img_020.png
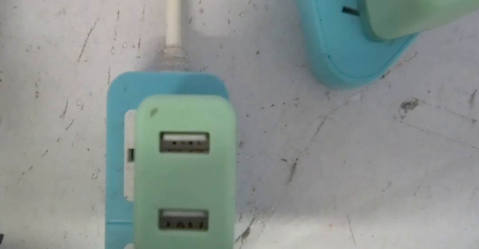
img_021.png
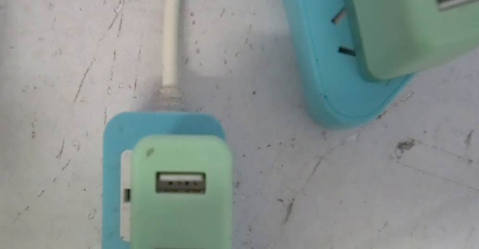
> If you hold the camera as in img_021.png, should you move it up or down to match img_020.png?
down
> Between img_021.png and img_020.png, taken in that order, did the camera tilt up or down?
down
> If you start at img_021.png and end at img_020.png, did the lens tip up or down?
down
